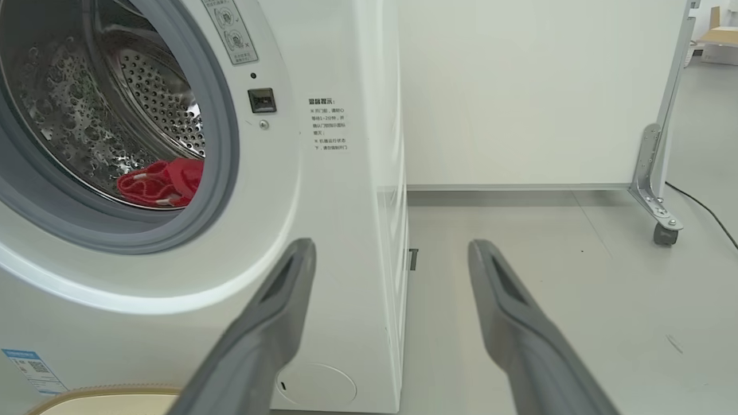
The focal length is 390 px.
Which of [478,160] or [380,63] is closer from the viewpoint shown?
[380,63]

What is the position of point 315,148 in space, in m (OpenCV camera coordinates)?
(-0.047, -0.051, 0.341)

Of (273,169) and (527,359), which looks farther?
(273,169)

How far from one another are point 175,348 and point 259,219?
232 mm

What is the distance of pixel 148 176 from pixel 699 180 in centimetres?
136.2

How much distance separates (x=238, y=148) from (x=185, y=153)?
17.75 inches

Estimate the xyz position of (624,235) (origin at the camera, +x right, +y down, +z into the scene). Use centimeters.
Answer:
(59.5, 6.5, 88.7)

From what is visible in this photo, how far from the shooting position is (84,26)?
0.66 metres

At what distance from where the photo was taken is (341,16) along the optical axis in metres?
0.30

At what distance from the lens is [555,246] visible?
874 millimetres

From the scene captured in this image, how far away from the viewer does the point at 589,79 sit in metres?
0.85

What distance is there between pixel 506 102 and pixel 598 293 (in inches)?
17.92

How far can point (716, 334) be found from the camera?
0.61 meters

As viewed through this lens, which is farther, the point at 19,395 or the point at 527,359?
the point at 19,395

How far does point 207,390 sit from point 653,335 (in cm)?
77.6

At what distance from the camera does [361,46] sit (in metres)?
0.31

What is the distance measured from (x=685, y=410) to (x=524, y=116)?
643mm

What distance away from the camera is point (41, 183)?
0.46 metres

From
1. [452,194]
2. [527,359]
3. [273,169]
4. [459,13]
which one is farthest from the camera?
[452,194]

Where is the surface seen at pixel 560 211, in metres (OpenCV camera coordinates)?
(0.501, 0.009, 1.015)

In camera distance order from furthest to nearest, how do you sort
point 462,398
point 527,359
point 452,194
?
1. point 452,194
2. point 462,398
3. point 527,359

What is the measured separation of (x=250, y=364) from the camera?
70mm

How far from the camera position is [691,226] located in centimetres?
89.4
